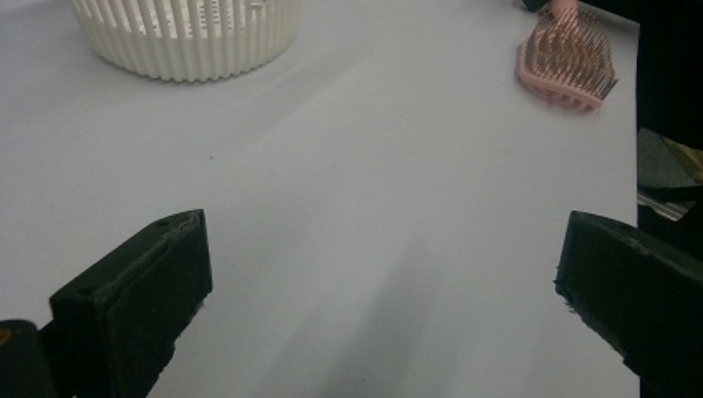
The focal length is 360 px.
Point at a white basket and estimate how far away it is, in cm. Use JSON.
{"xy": [143, 32], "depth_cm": 19.3}
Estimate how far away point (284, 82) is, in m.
0.246
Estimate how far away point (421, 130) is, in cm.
24.0
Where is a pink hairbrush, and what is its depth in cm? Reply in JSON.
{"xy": [564, 65], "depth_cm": 29.1}
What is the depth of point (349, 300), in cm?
15.7
